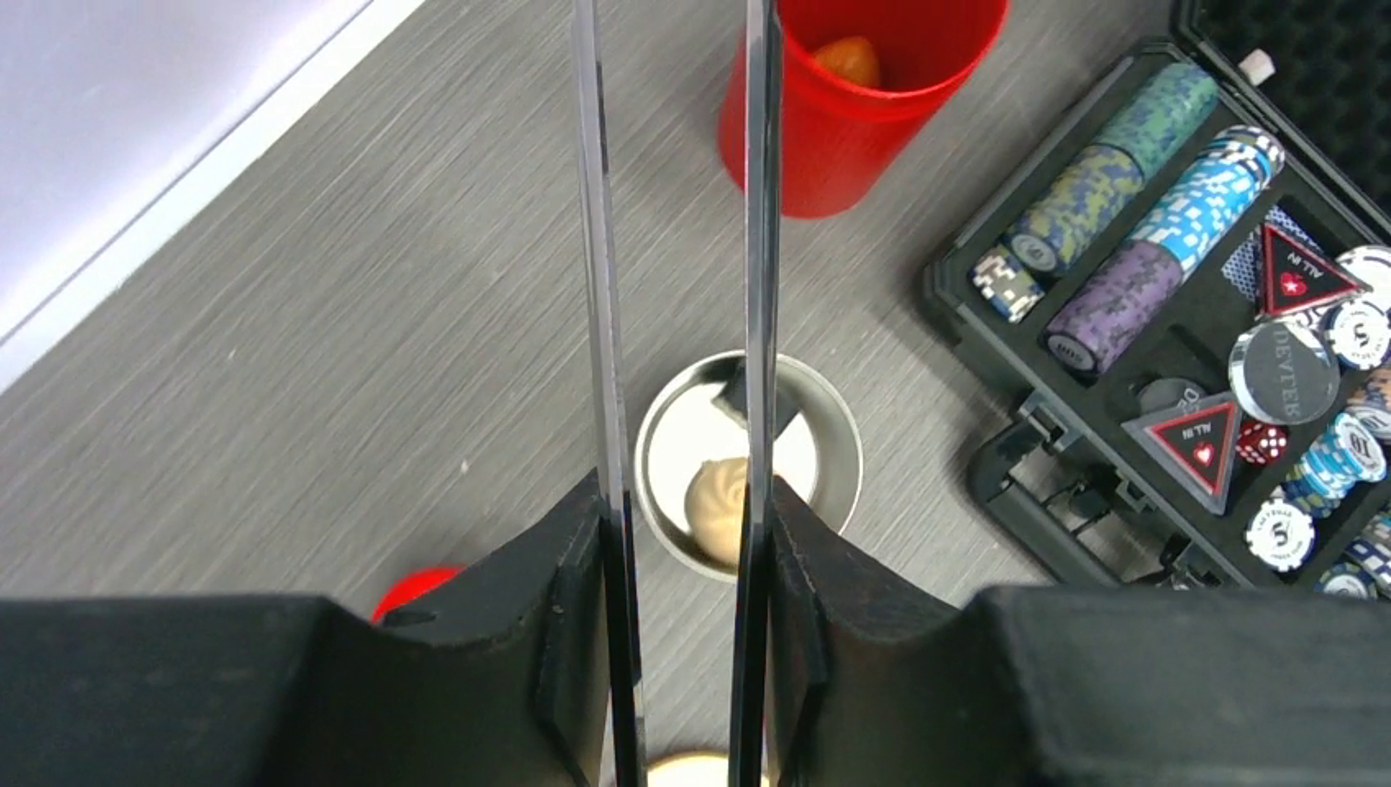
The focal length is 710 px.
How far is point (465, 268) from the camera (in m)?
0.413
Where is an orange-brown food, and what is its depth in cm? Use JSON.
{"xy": [847, 58], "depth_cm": 39.8}
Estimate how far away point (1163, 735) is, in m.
0.030
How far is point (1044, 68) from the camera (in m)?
0.455
